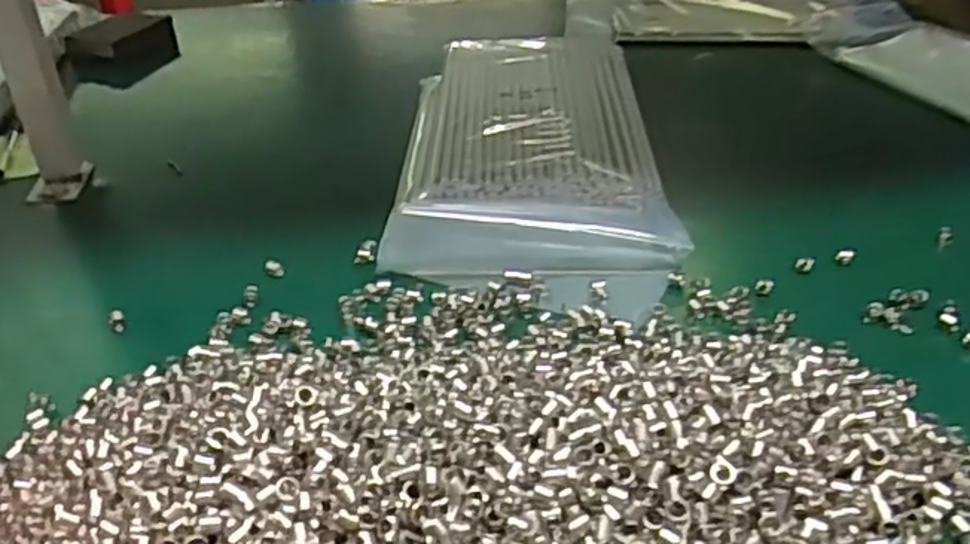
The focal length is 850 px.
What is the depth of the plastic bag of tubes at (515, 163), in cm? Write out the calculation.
Edges: (379, 242), (692, 242)
True size ≈ 25.3 cm
Size in the image = 692 - 379 = 313 px
Distance = focal length * true size / size in the image = 850 * 25.3 / 313 = 68.7 cm
